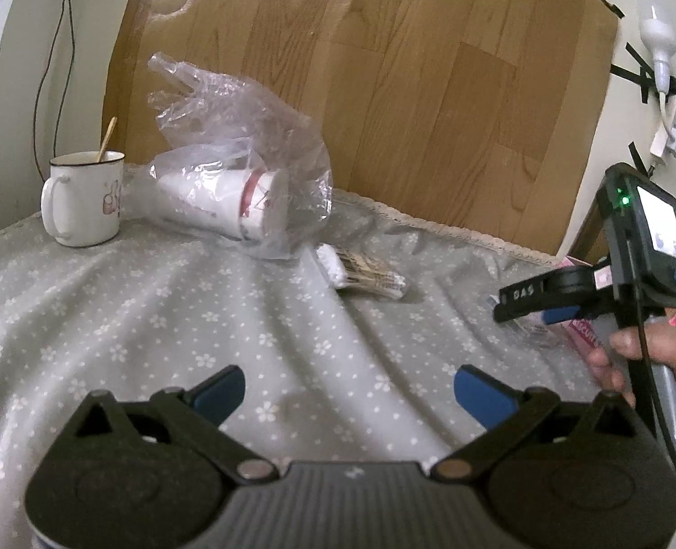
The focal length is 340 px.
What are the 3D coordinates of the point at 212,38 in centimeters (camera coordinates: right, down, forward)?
(-16.8, -31.0, 33.7)

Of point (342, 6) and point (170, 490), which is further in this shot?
point (342, 6)

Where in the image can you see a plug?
[666,128]

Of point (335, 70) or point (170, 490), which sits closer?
point (170, 490)

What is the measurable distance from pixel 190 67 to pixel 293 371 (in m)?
0.38

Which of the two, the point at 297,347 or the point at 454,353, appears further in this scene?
the point at 454,353

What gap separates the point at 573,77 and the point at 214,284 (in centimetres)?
52.8

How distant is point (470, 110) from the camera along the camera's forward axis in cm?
37.4

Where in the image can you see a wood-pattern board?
[390,93]

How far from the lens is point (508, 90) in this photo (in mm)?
355

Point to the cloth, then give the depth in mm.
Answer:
[165,305], 207 mm

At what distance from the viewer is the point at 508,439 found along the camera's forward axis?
2.53 inches

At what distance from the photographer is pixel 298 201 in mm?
356

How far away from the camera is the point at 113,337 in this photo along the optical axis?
163 mm

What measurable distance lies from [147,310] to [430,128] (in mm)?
374

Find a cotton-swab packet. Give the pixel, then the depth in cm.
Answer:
[369,274], 28.7 cm

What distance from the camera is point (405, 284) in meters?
0.29

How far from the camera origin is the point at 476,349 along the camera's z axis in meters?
0.25

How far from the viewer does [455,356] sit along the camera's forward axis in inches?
9.33

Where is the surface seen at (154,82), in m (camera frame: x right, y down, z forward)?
(-0.254, -0.264, 0.356)

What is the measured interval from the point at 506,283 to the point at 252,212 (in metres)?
0.34
